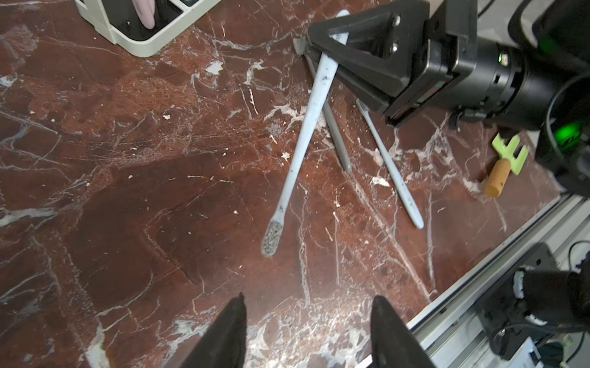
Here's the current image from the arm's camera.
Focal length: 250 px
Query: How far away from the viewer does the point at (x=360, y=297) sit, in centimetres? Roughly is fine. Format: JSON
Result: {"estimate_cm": 29}
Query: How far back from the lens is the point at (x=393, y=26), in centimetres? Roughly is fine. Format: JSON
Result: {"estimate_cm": 18}
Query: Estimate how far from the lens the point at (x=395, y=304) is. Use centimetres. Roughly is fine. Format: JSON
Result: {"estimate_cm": 30}
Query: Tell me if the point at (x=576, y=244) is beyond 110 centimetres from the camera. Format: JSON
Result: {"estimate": false}
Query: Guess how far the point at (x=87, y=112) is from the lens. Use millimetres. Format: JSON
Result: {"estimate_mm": 239}
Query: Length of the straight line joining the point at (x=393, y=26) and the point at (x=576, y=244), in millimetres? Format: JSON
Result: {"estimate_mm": 563}
